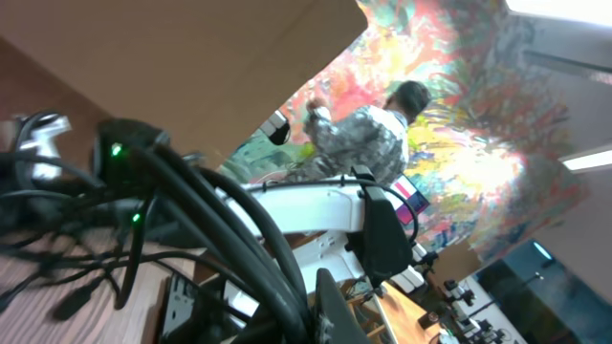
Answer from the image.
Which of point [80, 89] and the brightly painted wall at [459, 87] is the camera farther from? The brightly painted wall at [459, 87]
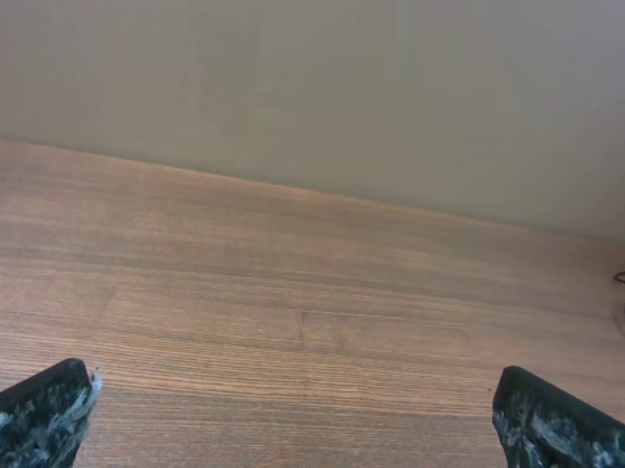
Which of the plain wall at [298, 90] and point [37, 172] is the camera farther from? The plain wall at [298, 90]
